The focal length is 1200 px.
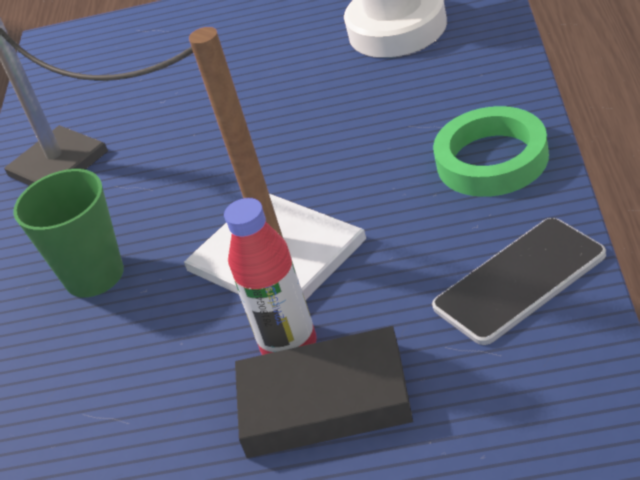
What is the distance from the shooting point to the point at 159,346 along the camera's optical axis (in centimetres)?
106.0

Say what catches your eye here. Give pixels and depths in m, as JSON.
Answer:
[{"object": "box", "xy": [321, 392], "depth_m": 0.944}, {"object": "bottle", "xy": [266, 280], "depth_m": 0.948}]

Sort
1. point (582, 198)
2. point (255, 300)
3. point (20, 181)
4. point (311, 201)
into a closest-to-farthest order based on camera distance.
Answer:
point (255, 300) < point (582, 198) < point (311, 201) < point (20, 181)

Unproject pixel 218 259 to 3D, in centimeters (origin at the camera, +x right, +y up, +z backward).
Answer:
(-9.3, -1.8, -110.7)

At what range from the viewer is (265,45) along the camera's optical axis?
4.584ft

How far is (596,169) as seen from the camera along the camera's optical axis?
2.08m

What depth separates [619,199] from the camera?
2.01 meters

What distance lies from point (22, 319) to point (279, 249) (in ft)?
1.03

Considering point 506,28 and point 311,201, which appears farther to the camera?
point 506,28

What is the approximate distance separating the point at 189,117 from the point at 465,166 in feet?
1.16

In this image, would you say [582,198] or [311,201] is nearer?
[582,198]

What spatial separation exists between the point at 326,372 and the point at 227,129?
22.0 cm

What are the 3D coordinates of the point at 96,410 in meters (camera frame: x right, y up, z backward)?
(-0.189, -0.145, -1.019)

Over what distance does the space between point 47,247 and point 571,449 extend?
49.5cm

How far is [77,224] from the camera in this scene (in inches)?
41.92

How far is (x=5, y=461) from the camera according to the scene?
99.8 centimetres

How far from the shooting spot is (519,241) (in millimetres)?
1047

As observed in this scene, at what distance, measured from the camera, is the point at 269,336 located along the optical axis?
38.98 inches
